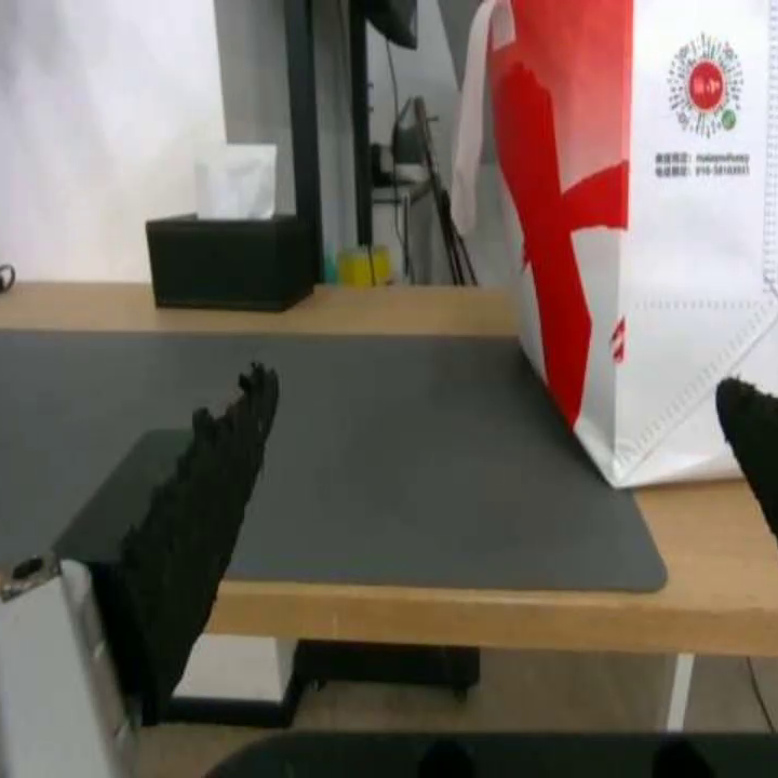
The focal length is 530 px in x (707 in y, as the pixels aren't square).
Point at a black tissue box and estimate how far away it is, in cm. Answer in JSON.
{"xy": [209, 263], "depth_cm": 73.2}
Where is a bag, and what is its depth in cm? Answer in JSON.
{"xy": [720, 165], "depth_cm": 31.6}
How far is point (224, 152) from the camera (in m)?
0.778
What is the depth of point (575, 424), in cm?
37.3
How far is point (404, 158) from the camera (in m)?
2.596
